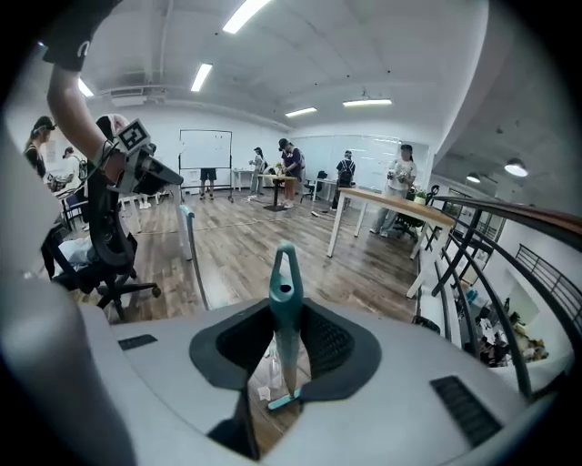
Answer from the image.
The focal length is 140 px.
Input: Estimate the distance between the camera and the surface at 266,247. (in feet) Reply in plain English.
Output: Measured from the camera, the surface at 266,247 is 5.1 ft away.
Input: what is distance between the surface at 320,104 and the surface at 250,191
(in feet) Reply in plain English.
Output: A string stretched from the surface at 320,104 to the surface at 250,191 would measure 13.6 ft.
Input: Is the surface at 320,104 nearer than 20 ft to the camera or not? Yes or no?
Output: Yes.
